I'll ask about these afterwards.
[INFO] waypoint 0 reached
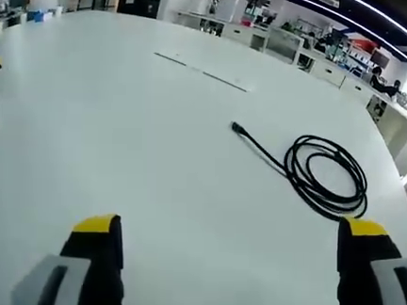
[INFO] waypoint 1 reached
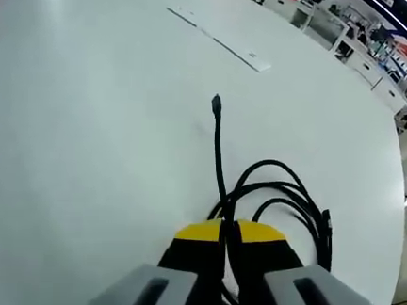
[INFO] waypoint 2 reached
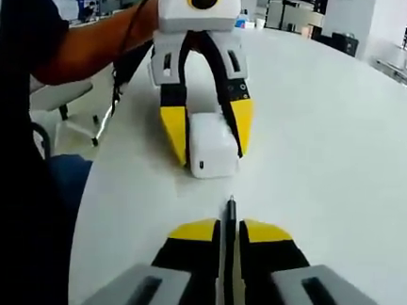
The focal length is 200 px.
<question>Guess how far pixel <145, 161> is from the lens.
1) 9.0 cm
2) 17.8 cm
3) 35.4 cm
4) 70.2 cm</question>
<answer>2) 17.8 cm</answer>
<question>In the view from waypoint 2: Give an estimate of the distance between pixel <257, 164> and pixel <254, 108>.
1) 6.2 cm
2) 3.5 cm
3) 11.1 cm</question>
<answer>3) 11.1 cm</answer>
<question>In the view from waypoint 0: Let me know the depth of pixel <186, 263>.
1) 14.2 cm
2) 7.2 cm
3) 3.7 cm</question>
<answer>1) 14.2 cm</answer>
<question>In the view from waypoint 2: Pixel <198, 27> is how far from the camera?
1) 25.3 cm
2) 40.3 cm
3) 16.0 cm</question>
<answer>3) 16.0 cm</answer>
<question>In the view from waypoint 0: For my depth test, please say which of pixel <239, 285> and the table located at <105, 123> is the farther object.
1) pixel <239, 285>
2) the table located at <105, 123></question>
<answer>2) the table located at <105, 123></answer>
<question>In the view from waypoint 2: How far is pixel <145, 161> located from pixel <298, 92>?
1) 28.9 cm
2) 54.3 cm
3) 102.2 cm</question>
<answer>1) 28.9 cm</answer>
